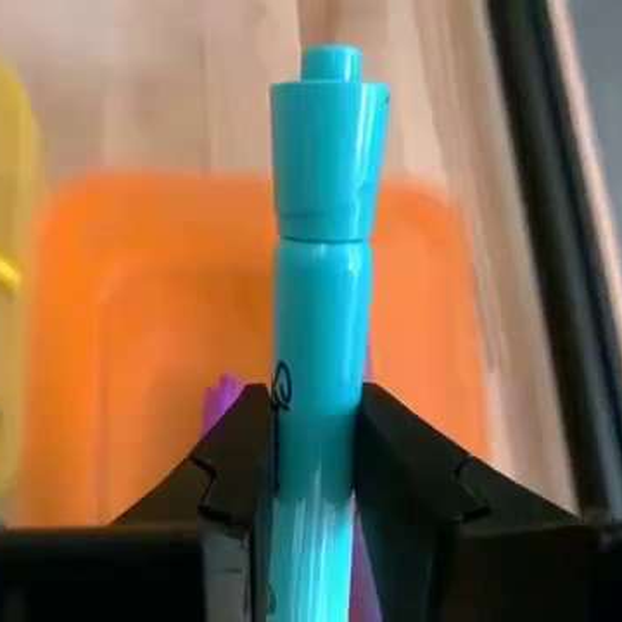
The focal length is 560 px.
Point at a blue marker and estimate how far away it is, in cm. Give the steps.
Position in the image: (327, 106)
Edge pixels: (276, 334), (367, 334)
Size in the image = 367 − 276 = 91 px
Real size ≈ 1.4 cm
Distance = focal length × real size ÷ size in the image = 560 × 1.4 ÷ 91 = 8.6 cm
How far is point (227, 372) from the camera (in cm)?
21.8
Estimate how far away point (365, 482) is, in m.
0.087
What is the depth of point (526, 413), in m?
0.230
